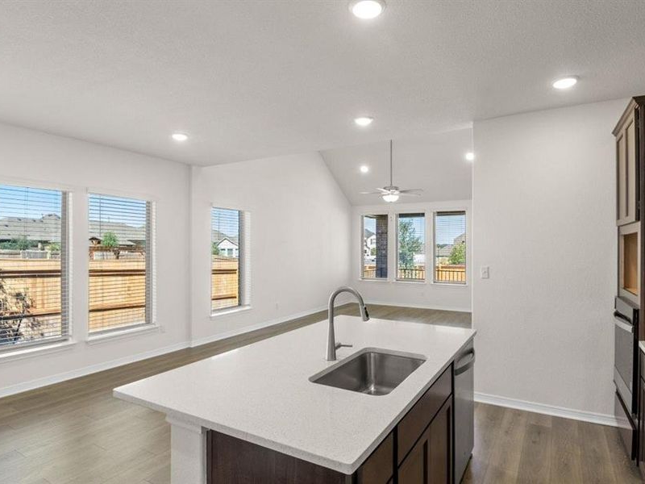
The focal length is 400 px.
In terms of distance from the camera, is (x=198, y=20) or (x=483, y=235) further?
(x=483, y=235)

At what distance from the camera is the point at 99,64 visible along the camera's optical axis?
98.8 inches

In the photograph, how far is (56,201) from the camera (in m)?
4.20

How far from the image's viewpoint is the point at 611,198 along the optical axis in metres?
3.19

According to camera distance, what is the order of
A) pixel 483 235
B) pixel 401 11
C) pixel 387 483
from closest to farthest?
pixel 387 483 → pixel 401 11 → pixel 483 235

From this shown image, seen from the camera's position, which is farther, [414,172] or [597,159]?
[414,172]

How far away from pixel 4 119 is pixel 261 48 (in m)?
2.89

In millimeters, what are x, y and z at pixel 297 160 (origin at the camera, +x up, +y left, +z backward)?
(1675, 506, -8078)

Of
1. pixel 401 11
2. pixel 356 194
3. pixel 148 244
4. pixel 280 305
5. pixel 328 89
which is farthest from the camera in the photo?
pixel 356 194

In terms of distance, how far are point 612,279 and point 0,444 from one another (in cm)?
479

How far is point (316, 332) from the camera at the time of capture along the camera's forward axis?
2.54m

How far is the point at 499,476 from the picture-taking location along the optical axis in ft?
8.11

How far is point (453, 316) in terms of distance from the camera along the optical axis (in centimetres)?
810

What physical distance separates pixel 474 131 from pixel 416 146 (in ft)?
13.3

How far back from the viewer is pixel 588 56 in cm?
243

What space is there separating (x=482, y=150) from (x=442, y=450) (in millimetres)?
2726

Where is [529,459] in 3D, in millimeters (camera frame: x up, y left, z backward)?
(-1453, -1382, -2670)

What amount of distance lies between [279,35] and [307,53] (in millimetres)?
252

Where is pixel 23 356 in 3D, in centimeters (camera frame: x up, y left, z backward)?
(-113, 295, -385)

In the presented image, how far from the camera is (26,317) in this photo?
397cm

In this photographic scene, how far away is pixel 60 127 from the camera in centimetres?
382

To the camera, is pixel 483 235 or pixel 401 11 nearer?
pixel 401 11

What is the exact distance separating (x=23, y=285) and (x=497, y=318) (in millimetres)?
4628
